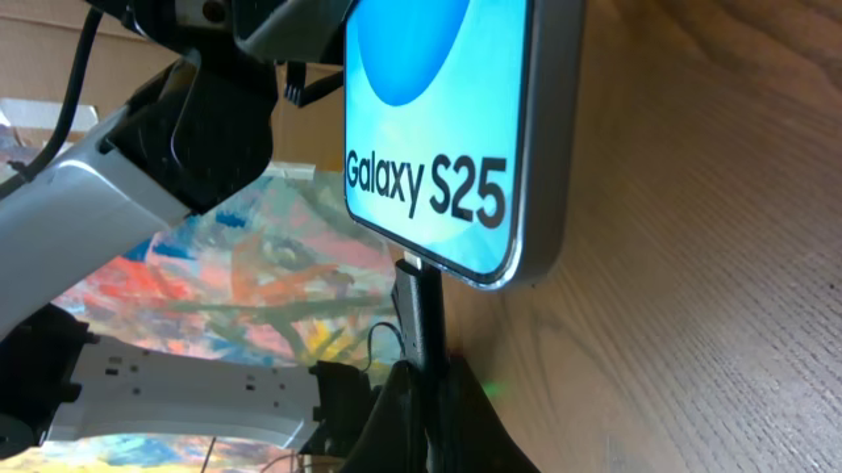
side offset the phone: 7 mm to the right
